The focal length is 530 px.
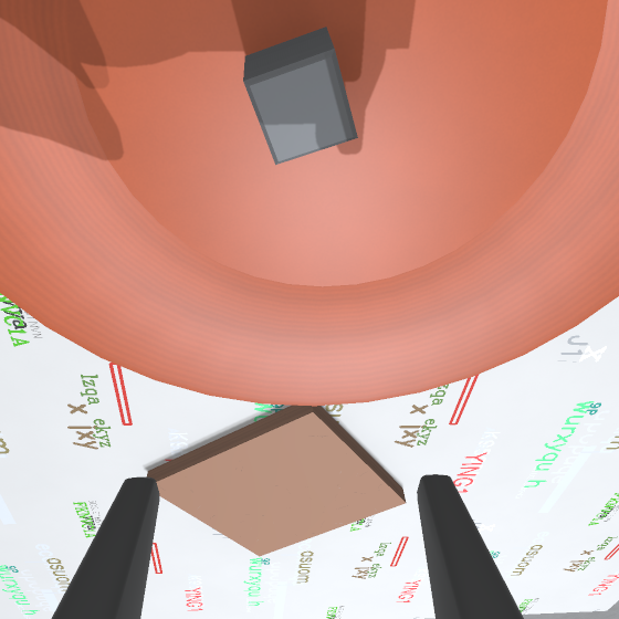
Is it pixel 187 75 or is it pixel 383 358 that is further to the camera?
pixel 383 358

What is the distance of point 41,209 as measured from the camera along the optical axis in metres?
0.162

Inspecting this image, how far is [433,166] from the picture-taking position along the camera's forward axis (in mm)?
169

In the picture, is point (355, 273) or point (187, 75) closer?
point (187, 75)

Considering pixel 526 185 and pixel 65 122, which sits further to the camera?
pixel 526 185

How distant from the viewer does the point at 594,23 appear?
14.5 centimetres

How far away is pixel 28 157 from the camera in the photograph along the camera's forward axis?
6.00 inches

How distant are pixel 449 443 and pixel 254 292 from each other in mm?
145

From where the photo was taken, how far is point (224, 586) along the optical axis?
37.0cm

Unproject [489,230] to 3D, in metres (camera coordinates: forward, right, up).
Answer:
(0.187, 0.063, 0.028)

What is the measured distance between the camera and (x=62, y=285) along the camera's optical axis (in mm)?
178

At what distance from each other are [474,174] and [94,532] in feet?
0.933

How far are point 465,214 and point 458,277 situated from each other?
2.5 cm

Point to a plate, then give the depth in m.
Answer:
[325,239], 0.185 m

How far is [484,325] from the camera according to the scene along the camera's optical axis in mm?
205

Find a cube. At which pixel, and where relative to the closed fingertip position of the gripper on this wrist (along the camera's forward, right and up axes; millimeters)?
(300, 96), offset (11, 2, 91)

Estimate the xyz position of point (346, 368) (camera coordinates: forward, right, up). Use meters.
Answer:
(0.214, 0.015, -0.024)

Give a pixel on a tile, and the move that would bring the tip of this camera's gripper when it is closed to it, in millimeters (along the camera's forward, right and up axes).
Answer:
(280, 481), offset (153, -10, -48)

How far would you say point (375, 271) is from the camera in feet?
0.640

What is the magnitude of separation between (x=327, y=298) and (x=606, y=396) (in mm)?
157
